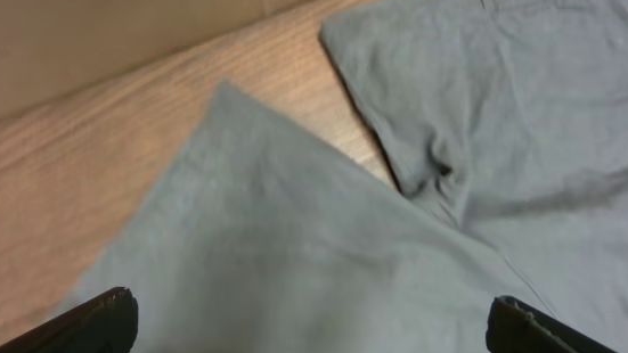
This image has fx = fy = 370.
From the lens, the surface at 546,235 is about 0.322 m away.
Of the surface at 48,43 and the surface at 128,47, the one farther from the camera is the surface at 128,47.
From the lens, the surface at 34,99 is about 0.315 m away.
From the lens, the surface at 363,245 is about 0.315 m away.
